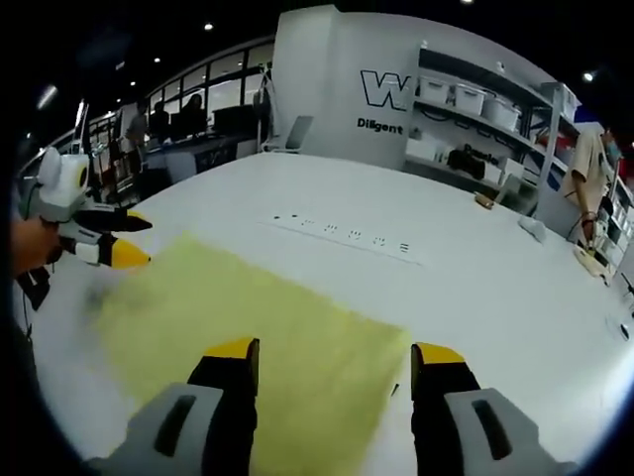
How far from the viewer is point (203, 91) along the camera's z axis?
268.3 cm

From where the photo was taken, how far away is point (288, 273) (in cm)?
25.6

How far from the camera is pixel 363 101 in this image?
1.953 m

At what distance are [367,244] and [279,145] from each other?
2.314 metres

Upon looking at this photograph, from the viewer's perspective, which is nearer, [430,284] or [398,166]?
[430,284]

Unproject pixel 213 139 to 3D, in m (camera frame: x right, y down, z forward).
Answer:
(-1.236, -1.157, 1.752)

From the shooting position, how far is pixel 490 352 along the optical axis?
0.164 metres

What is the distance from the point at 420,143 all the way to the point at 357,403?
1911 mm

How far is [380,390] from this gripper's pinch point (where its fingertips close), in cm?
6.5

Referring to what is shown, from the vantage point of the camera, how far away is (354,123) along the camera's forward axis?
2.133m

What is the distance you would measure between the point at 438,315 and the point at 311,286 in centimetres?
15.5

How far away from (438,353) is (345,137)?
2.577 metres

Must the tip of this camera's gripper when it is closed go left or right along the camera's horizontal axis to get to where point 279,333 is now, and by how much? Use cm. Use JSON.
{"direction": "left", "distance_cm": 5.7}

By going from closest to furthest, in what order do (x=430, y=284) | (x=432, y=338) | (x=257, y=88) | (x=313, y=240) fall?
(x=432, y=338), (x=430, y=284), (x=313, y=240), (x=257, y=88)

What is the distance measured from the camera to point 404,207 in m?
0.466

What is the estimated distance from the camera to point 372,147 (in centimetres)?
222.1

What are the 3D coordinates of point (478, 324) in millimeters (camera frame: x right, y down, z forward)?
(186, 95, 199)

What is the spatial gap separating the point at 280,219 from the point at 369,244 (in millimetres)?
161

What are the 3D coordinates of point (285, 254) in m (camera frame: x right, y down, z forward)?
(-0.061, 0.009, 0.286)

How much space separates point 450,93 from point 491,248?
1801 mm

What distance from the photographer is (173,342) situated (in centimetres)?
14.4

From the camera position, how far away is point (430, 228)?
0.390 metres

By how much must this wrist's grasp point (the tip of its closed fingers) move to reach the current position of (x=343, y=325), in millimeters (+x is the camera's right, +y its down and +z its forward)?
(2, 21, 68)

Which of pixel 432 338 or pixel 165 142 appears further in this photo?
pixel 165 142

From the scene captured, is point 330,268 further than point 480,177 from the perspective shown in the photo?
No

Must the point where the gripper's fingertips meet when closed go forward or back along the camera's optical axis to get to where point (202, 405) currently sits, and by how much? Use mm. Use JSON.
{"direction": "back", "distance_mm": 82}

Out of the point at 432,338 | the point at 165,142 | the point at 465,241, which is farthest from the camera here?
the point at 165,142
